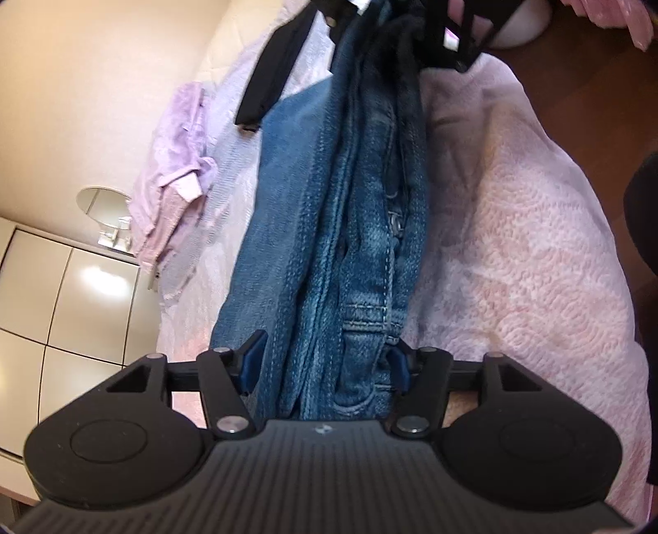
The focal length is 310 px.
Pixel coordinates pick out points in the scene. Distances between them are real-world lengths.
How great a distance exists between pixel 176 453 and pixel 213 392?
0.026 meters

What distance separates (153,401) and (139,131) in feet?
4.980

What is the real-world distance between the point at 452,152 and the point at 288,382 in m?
0.154

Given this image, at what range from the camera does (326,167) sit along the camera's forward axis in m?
0.130

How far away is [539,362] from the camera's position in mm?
99

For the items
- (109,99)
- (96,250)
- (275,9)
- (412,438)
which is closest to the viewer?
(412,438)

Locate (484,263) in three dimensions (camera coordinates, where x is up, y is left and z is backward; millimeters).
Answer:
(2, -76, -133)

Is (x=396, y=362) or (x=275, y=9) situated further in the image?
(x=275, y=9)

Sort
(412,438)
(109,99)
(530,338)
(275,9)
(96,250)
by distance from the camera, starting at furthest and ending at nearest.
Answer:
(96,250), (109,99), (275,9), (530,338), (412,438)

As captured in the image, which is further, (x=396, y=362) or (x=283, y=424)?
(x=396, y=362)

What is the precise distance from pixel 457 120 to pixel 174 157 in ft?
2.605

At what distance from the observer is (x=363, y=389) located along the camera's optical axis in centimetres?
12.1

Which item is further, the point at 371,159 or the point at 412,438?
the point at 371,159

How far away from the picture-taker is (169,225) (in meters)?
0.881

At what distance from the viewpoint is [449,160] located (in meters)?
0.165

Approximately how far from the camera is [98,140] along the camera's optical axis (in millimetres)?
1101

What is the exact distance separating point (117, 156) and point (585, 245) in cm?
170.3

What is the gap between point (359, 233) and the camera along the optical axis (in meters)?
0.130

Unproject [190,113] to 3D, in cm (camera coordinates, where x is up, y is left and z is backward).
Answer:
(48.3, 42.2, -81.6)

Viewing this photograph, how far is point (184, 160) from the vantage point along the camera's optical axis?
0.747 metres

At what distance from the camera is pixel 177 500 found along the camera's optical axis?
3.7cm

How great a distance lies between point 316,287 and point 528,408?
0.287 ft

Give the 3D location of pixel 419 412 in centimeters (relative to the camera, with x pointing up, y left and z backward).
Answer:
(-3.5, -2.2, -6.5)
